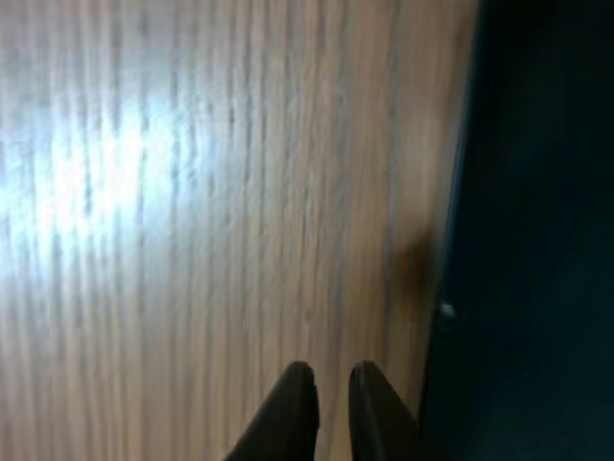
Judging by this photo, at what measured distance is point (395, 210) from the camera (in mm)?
125

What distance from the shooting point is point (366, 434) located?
7.4 cm

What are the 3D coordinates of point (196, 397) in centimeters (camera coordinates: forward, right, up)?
(14.3, -3.2, -4.9)

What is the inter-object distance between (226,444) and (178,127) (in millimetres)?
95

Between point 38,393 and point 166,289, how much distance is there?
0.053 m

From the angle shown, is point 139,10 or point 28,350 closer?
point 139,10

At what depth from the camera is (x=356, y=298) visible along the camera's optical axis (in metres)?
0.132

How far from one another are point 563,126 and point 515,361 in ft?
0.217

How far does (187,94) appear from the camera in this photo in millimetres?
121

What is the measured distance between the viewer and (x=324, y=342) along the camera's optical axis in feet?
0.446

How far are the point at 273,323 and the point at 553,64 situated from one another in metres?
0.099

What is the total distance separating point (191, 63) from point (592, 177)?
10.6cm

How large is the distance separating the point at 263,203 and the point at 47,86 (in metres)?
0.062

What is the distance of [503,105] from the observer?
11.5 centimetres

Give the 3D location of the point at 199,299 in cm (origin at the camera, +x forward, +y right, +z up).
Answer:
(13.5, -3.0, -1.9)

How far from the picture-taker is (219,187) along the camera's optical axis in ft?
0.414

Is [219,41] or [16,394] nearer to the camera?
[219,41]

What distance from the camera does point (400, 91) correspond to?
117 mm

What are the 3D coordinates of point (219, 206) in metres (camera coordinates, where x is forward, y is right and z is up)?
(0.127, -0.023, 0.006)

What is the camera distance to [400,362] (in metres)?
0.136

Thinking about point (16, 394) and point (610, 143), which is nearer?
point (610, 143)
